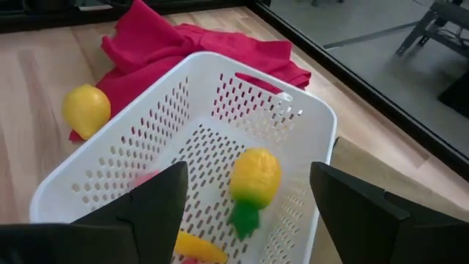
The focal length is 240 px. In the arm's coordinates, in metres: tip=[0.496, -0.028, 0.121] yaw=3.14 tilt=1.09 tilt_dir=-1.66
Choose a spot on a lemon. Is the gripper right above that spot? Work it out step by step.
Lemon: at (86, 110)
Going straight down, the gripper lands at: (224, 248)
Offset right in the image ≈ -0.141 m
Offset up in the image ≈ 0.109 m
Image right, in the arm's axes = (cos(yaw), sin(yaw)) = (cos(3.14), sin(3.14)) = (-1.000, 0.002)
Image up, in the arm's axes = (-sin(yaw), cos(yaw)) = (-0.002, -1.000)
Move = offset right × image right + offset up × image up = -0.141 × (-1.000, 0.002) + 0.109 × (-0.002, -1.000) = (0.141, -0.109) m
New position = tip + move = (0.496, -0.028) + (0.141, -0.109) = (0.637, -0.137) m
Length of the move = √(0.141² + (-0.109)²) = 0.178 m
Lined up (within 0.02 m)? 0.178 ≥ 0.02, so no
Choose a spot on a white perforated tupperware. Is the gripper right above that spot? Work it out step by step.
White perforated tupperware: at (198, 147)
Going straight down, the gripper lands at: (224, 248)
Offset right in the image ≈ -0.030 m
Offset up in the image ≈ 0.100 m
Image right, in the arm's axes = (cos(yaw), sin(yaw)) = (cos(3.14), sin(3.14)) = (-1.000, 0.002)
Image up, in the arm's axes = (-sin(yaw), cos(yaw)) = (-0.002, -1.000)
Move = offset right × image right + offset up × image up = -0.030 × (-1.000, 0.002) + 0.100 × (-0.002, -1.000) = (0.030, -0.100) m
New position = tip + move = (0.496, -0.028) + (0.030, -0.100) = (0.526, -0.128) m
Length of the move = √(0.030² + (-0.100)²) = 0.104 m
Lined up (within 0.02 m)? 0.104 ≥ 0.02, so no
